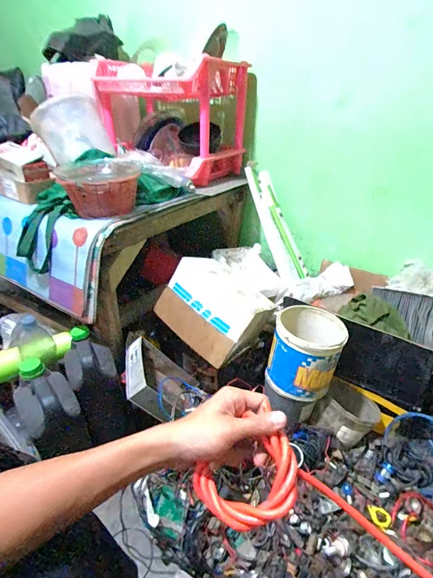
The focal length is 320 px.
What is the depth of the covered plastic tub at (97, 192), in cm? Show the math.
Edge pixels: (54, 173), (140, 173)
Real size ~ 22.2 cm
Apparent size = 140 - 54 = 86 px
Distance = focal length * real size / apparent size = 320 * 22.2 / 86 = 82.6 cm
